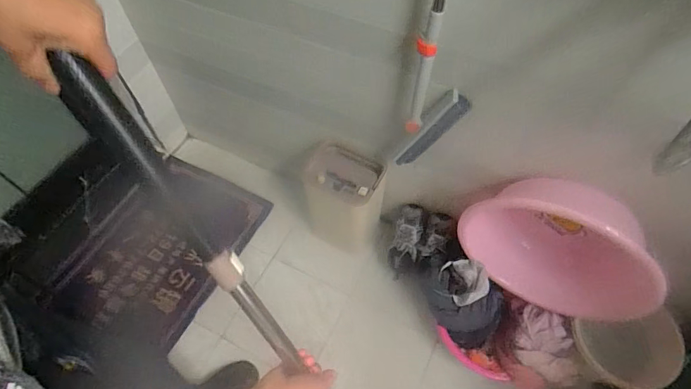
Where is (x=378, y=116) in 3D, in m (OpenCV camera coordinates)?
(0.087, -0.208, 1.101)

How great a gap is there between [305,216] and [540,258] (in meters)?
0.80

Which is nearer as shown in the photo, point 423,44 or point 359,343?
point 423,44

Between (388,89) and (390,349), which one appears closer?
(388,89)

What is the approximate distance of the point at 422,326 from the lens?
4.226ft

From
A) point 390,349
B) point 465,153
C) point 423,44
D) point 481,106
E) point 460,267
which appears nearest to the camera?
point 423,44

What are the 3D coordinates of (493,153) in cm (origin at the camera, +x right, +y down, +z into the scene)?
(34.7, -9.6, 96.5)

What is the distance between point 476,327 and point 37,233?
1426 mm

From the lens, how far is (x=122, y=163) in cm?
154.5

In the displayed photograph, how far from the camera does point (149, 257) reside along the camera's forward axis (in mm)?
1394

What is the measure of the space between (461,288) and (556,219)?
0.29m

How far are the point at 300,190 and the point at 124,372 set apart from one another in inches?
31.32

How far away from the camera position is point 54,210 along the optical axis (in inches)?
55.06

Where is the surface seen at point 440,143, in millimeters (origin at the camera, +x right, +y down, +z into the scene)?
(232, -124, 1001)

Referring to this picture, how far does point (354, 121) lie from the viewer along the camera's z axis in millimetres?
1149

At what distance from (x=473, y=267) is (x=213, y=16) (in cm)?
95.4

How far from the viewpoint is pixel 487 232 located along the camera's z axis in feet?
3.68

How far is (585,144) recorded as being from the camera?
0.84 metres

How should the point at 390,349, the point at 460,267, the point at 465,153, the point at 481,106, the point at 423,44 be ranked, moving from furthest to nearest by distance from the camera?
1. the point at 390,349
2. the point at 460,267
3. the point at 465,153
4. the point at 481,106
5. the point at 423,44

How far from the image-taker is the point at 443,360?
4.076ft

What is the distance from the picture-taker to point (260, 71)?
1.15 m

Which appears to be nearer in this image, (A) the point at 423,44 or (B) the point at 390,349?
(A) the point at 423,44

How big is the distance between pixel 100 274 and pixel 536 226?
4.419 ft
